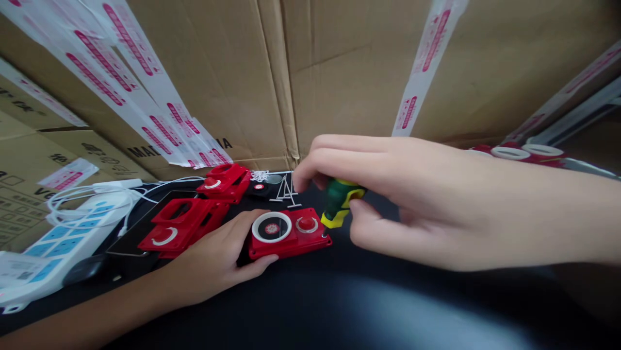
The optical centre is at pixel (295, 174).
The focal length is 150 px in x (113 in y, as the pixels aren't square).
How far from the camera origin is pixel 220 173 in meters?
0.343

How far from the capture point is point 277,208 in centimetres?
32.9

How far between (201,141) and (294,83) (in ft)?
0.811

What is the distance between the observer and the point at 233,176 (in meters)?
0.342

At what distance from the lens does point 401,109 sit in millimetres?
315

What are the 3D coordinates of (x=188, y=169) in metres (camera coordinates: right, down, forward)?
(-0.281, -0.018, 0.398)

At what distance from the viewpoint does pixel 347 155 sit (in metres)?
0.083

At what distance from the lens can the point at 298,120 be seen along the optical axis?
1.060ft

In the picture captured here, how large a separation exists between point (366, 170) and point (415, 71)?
0.345m

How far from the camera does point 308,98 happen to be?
290 mm

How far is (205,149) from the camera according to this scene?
0.353 meters

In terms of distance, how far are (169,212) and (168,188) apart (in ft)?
0.598

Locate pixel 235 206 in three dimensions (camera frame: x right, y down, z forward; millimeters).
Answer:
(-131, 92, 331)

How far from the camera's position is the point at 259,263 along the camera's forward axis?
0.628 ft

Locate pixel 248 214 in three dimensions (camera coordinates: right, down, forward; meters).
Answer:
(-0.066, 0.073, 0.213)

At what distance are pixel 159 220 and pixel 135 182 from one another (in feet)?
0.882
